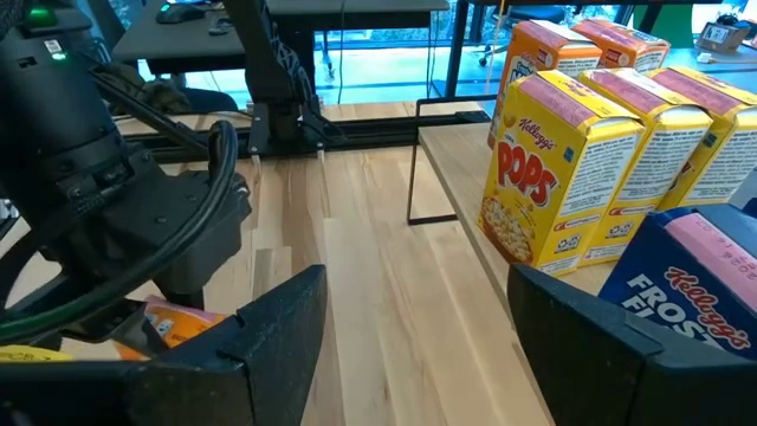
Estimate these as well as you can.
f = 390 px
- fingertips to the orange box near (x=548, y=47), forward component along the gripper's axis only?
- Approx. 236 mm.
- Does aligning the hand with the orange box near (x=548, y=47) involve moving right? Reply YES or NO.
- YES.
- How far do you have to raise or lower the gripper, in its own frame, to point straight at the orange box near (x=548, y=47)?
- Up by 72 mm.
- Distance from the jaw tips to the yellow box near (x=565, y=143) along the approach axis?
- Approx. 112 mm.
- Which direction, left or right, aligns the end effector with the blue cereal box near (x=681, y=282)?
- Right.
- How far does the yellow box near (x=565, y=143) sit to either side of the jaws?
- Right by 86 mm.
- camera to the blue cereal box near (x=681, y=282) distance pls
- Approx. 134 mm.
